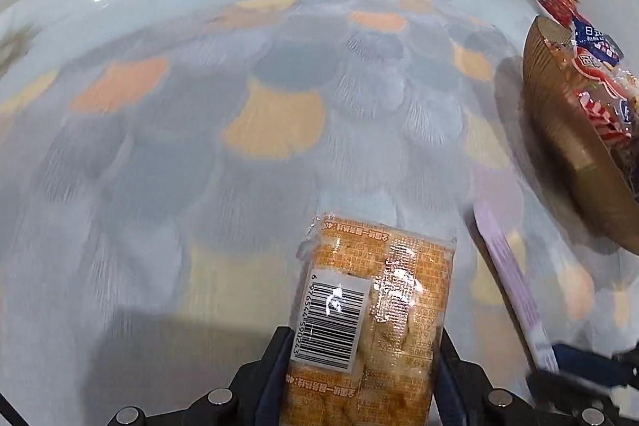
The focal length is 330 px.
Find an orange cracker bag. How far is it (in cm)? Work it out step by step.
Pixel: (375, 292)
Edges: (296, 328), (433, 350)
Apparent span = √((433 − 296)² + (350 − 328)²) = 139 px
Physical span ≈ 4.4 cm
Distance = focal length × physical span / apparent span = 330 × 4.4 / 139 = 10.4 cm
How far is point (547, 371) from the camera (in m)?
0.160
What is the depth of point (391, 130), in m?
0.177
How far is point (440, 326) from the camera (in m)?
0.100
